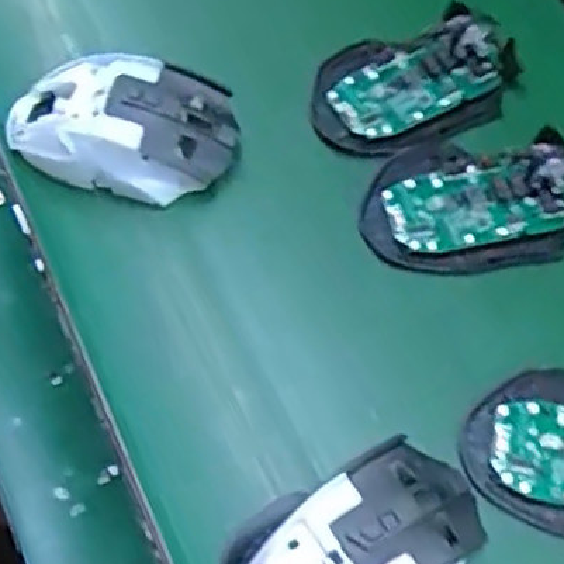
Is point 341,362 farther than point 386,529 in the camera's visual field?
Yes

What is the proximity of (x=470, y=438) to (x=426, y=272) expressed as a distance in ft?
0.281

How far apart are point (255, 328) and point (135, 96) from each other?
12.4 cm

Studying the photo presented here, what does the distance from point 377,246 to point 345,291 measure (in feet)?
0.093

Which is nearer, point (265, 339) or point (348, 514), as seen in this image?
point (348, 514)

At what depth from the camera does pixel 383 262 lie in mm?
460

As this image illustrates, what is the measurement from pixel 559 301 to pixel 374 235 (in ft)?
0.306

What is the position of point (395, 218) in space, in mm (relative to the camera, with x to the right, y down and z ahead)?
(55, -31, 463)

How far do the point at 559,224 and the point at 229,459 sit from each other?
0.197 m

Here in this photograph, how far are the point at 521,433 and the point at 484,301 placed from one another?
69 mm

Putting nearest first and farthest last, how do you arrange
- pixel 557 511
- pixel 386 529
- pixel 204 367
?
pixel 386 529 → pixel 557 511 → pixel 204 367

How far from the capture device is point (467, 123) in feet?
1.629

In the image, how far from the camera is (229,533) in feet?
1.287

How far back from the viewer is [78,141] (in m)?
0.458

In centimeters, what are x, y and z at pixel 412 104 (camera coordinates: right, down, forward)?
(6.8, -9.2, 49.6)

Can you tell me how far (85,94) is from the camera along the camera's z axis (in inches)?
18.17

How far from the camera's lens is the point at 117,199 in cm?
47.6

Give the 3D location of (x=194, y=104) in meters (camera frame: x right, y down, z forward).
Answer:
(-0.042, -0.087, 0.472)

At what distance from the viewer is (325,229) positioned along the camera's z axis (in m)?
0.468

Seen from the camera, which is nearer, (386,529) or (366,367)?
(386,529)

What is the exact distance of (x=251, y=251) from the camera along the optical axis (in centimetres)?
47.0

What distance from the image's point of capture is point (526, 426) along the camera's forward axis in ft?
1.354

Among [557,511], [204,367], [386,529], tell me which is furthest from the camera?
[204,367]
